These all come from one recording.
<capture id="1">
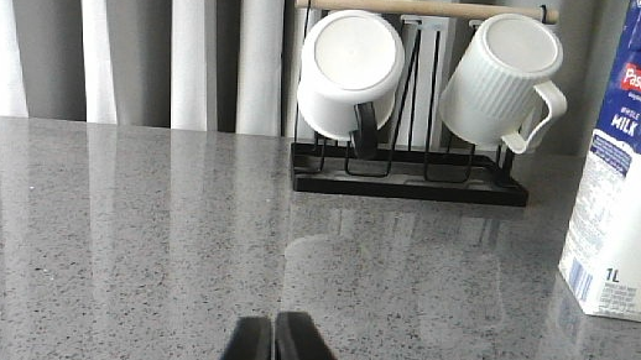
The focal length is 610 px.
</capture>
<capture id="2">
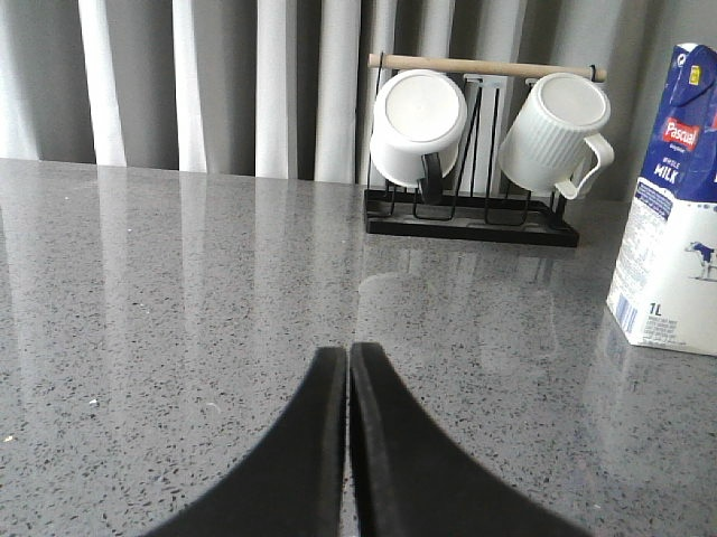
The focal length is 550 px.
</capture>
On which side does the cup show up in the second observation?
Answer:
right
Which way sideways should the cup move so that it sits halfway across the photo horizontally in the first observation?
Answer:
left
